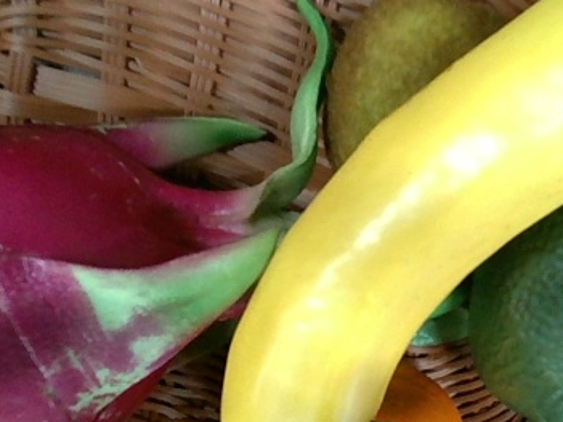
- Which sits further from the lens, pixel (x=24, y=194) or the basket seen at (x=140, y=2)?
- The basket seen at (x=140, y=2).
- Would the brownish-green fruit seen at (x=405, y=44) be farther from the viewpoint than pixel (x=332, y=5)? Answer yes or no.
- no
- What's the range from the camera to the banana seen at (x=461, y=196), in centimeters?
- 12.3 cm or so.
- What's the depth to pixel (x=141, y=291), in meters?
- Estimated at 0.152 m.
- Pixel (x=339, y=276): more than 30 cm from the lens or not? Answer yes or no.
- no
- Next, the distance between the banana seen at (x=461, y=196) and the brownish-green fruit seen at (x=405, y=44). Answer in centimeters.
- ~5.7 cm
